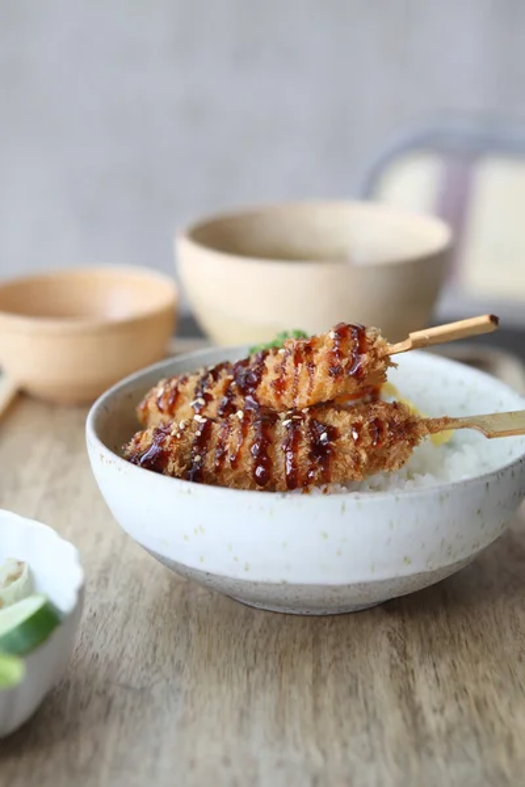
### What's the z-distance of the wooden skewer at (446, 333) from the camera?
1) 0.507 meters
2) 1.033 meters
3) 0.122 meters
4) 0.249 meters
1

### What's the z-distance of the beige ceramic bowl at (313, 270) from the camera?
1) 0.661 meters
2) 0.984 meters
1

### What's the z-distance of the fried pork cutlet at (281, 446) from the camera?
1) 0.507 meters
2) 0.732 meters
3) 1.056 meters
1

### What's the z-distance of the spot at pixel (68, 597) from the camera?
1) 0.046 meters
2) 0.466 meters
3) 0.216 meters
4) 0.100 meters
2

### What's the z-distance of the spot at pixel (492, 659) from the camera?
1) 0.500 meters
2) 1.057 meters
1

